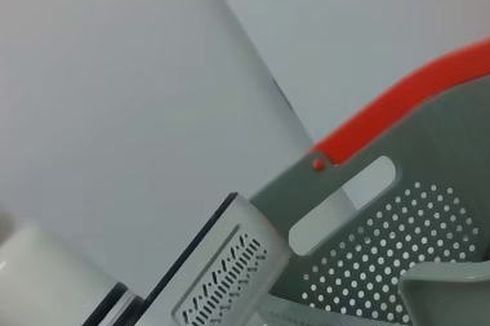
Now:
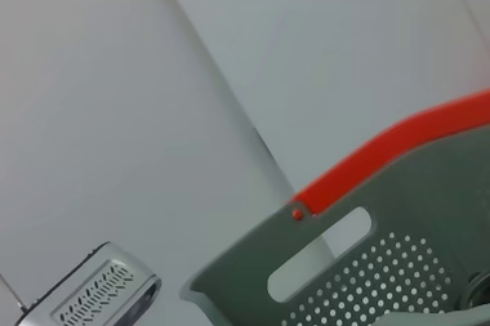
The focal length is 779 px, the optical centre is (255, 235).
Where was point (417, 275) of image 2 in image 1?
[443, 225]
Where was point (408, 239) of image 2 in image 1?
[434, 188]
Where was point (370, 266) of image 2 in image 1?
[395, 217]
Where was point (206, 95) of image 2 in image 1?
[222, 45]
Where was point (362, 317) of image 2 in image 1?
[387, 270]
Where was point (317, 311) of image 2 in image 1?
[340, 264]
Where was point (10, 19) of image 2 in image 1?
out of view
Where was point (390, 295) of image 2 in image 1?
[415, 247]
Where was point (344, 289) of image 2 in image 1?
[368, 241]
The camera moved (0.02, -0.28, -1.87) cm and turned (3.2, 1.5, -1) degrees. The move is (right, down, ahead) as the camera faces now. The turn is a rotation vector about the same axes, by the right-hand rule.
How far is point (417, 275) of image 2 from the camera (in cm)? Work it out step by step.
Match in image 1: (443, 225)
Lens distortion: small
Corrected for the turn = (443, 225) rotated by (-3.2, -1.5, 1) degrees = (421, 272)
Disparity in x = 421 - 417 = 4 px, too small to triangulate
Estimated depth ≈ 64.8 cm
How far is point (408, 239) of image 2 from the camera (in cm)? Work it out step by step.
Match in image 1: (434, 188)
Lens distortion: small
Corrected for the turn = (434, 188) rotated by (-3.2, -1.5, 1) degrees = (413, 235)
Disparity in x = 413 - 408 = 5 px, too small to triangulate
Estimated depth ≈ 64.6 cm
